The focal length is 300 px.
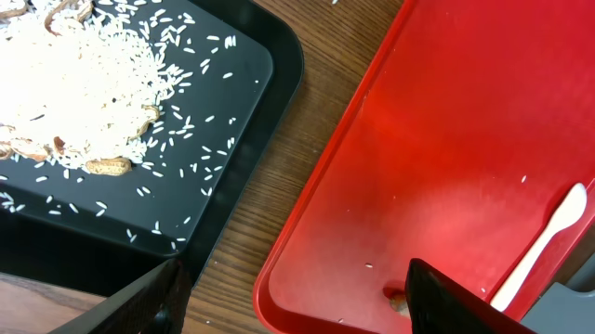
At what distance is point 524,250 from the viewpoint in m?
0.31

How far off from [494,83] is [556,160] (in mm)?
116

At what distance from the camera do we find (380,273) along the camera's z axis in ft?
0.90

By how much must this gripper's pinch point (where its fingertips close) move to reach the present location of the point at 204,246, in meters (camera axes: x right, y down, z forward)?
(-0.062, 0.019, 0.107)

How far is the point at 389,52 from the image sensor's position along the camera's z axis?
214 mm

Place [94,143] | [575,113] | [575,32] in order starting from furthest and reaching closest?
[575,113] → [575,32] → [94,143]

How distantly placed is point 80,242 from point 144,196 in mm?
50

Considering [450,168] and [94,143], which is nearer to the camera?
[94,143]

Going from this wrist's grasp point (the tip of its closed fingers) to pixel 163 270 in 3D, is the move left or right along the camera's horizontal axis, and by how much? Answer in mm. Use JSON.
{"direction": "left", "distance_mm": 36}

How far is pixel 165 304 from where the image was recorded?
0.268 ft

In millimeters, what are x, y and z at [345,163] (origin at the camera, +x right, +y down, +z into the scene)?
(36, -3, 232)

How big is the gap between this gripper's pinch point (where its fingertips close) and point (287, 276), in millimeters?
165

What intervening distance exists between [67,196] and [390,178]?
22.9 centimetres

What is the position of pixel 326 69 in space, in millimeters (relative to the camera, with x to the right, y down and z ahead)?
(20, -69, 210)

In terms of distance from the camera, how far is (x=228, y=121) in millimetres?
201

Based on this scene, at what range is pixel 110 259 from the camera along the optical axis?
0.20 m

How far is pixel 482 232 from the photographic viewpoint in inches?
11.44

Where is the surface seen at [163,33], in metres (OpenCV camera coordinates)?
(-0.080, -0.079, 0.177)

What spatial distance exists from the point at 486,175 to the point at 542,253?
13.1cm

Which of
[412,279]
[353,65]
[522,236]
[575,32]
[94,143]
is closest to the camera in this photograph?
[412,279]

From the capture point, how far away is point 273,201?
0.756 feet

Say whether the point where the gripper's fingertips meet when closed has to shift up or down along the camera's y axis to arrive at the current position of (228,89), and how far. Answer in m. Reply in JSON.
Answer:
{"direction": "up", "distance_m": 0.085}

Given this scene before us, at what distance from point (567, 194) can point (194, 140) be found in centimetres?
36.0

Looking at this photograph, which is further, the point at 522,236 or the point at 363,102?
the point at 522,236

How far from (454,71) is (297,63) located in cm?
13.8

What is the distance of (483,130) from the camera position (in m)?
0.26

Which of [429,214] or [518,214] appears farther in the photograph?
[518,214]
